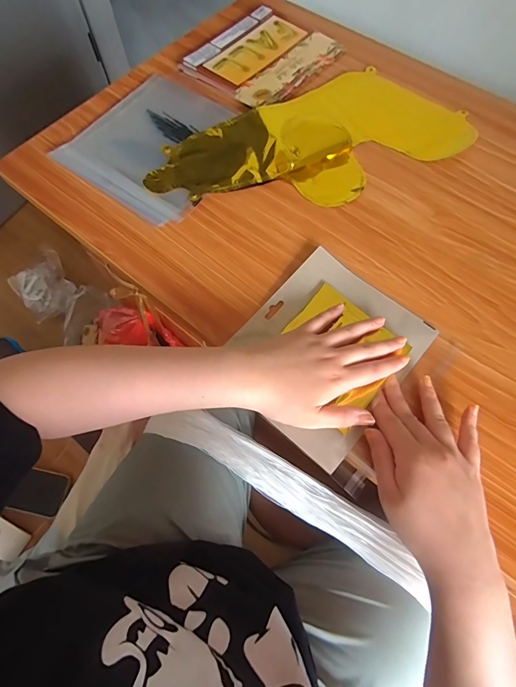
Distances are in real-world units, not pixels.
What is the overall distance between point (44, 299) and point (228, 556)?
97.9 cm

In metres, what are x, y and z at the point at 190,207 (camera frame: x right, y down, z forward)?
(-0.084, -0.170, 0.465)

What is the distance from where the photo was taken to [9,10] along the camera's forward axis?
3.649ft

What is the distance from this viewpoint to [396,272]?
0.436 metres

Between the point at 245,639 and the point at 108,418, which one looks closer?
the point at 108,418

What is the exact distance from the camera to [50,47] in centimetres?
122.4

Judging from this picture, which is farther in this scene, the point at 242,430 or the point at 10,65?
the point at 10,65

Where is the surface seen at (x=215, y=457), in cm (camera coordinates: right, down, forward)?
(-6.2, 16.6, 54.5)

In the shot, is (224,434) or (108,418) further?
(224,434)

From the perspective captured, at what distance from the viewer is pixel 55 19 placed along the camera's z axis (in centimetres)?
119.7

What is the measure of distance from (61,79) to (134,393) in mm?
1450

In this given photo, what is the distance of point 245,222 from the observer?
46.2 centimetres

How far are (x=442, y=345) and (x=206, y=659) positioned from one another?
1.180 feet

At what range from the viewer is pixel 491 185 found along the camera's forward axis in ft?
1.591

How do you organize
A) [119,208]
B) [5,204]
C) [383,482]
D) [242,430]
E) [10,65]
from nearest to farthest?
[383,482], [119,208], [242,430], [10,65], [5,204]

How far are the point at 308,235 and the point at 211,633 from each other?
430 millimetres

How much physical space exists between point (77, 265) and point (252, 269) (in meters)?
1.113

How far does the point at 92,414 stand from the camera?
337 mm

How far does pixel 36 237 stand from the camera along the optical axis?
136.0cm

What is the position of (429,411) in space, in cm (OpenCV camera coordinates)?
(16.0, 6.4, 34.9)

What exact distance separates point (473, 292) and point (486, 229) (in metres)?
0.094

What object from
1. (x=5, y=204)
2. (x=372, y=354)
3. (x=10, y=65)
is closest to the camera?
(x=372, y=354)

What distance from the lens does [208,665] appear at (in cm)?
29.1
